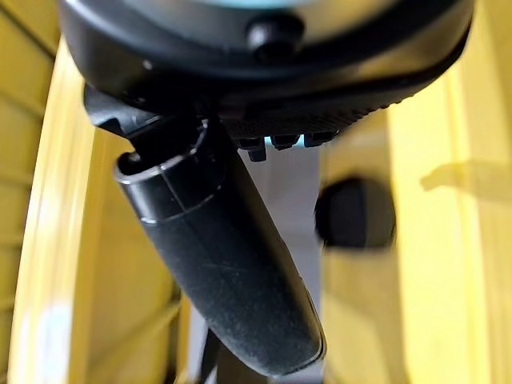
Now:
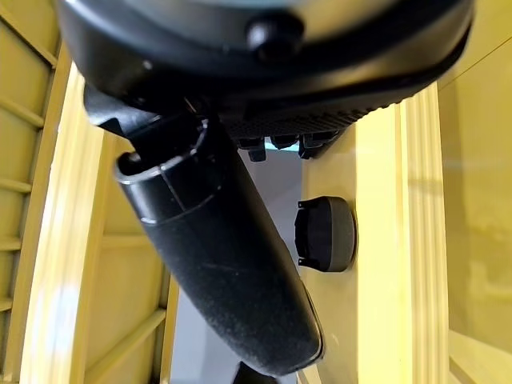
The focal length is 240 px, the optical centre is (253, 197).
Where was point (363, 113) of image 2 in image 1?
on the gripper
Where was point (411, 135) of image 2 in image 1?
[467, 93]
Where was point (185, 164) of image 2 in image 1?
on the gripper
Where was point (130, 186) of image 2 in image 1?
on the gripper
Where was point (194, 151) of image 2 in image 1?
on the gripper
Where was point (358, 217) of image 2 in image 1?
[395, 198]
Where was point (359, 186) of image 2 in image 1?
[397, 160]
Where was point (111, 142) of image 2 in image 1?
hidden
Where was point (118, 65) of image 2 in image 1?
on the gripper
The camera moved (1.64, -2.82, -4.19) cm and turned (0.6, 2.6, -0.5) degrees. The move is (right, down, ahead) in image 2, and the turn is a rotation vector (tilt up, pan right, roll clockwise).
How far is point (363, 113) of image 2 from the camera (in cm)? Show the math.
Match in image 1: it moves with the camera, so can't triangulate
Estimated depth ≈ 7.4 cm
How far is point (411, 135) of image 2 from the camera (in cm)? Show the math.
Match in image 1: (467, 93)
Lens distortion: small
Without the rotation = (467, 93) rotated by (-0.6, -2.6, 0.5) degrees = (448, 102)
Parallax in x = 448 − 411 = 37 px
Pixels from centre = 448 − 253 = 195 px
Depth = (focal length × move right − pixels from centre × move ahead) / parallax = (240 × 1.64 − 195 × (-4.19)) / 37 = (393.6 − (-817.05)) / 37 = 1210.65 / 37 = 32.7 cm
